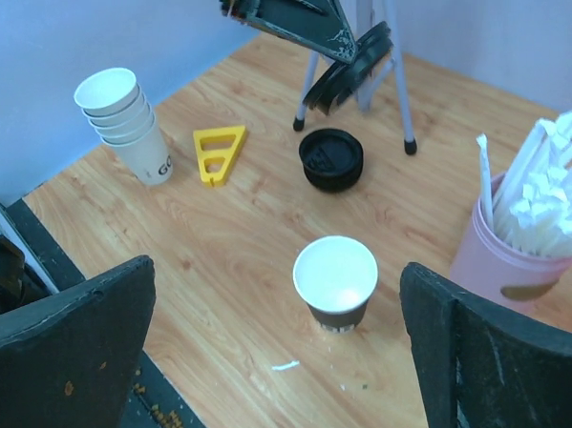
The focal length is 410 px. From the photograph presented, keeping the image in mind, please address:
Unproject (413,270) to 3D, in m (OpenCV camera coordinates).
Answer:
(0.041, 0.018, 0.131)

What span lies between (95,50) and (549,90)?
2.592 feet

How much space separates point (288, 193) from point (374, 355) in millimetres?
278

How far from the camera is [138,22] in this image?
2.569ft

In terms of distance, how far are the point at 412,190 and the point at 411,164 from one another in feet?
0.168

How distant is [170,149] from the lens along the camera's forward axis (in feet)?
2.453

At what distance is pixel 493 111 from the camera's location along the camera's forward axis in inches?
26.96

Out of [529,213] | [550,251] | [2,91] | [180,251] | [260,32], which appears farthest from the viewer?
[260,32]

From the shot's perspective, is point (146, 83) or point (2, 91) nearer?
point (2, 91)

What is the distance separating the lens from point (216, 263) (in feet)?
1.939

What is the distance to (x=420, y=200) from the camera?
23.72 inches

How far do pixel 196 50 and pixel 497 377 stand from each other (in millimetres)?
950

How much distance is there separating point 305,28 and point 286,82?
1.796 ft

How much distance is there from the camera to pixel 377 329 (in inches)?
19.72

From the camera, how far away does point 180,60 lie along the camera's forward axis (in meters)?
0.892

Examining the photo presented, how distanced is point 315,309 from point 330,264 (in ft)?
0.209

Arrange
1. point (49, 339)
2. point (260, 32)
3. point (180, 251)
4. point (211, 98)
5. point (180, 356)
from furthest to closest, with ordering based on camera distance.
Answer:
point (260, 32)
point (211, 98)
point (180, 251)
point (180, 356)
point (49, 339)

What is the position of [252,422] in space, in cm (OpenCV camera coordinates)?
(-3.8, 23.7, 46.1)

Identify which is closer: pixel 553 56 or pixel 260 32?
pixel 553 56

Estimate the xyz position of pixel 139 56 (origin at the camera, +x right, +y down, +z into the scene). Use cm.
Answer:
(-29.1, -31.5, 82.1)

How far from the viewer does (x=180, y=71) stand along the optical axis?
905mm

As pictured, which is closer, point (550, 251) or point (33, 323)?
point (33, 323)

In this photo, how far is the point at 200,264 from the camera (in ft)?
1.948
